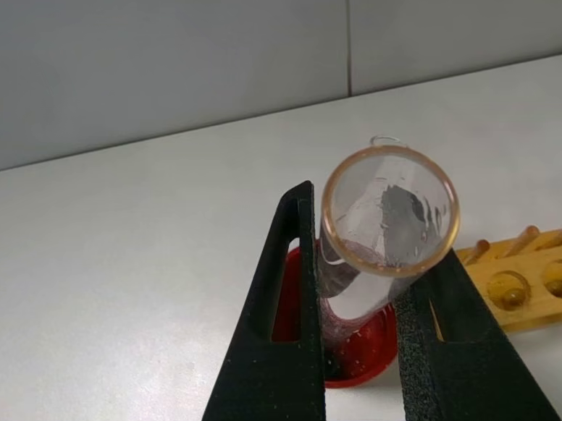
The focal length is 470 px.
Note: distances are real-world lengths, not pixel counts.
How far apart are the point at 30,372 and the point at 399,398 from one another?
0.271 meters

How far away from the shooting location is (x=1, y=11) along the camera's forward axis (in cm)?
28.6

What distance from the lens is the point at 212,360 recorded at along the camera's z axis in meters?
0.339

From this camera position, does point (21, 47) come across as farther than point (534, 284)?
Yes

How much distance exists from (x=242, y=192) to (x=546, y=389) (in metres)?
0.262

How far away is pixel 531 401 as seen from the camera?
68 mm

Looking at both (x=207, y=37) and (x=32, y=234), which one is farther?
(x=32, y=234)

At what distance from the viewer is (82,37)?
0.311m

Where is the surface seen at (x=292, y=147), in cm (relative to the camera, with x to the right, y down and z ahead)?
(1.1, -5.3, 39.5)

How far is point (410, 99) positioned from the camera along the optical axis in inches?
15.48

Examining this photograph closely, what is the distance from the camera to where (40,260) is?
0.393 metres

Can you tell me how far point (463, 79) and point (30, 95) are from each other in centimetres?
34.4

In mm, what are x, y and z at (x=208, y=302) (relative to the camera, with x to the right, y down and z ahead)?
(-54, 70, 356)

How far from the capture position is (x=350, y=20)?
12.83 inches

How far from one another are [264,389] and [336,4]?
0.293 m

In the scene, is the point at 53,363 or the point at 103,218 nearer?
the point at 53,363

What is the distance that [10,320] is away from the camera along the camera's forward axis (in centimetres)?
37.7

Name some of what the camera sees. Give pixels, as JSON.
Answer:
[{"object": "emptied test tube", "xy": [382, 228]}]
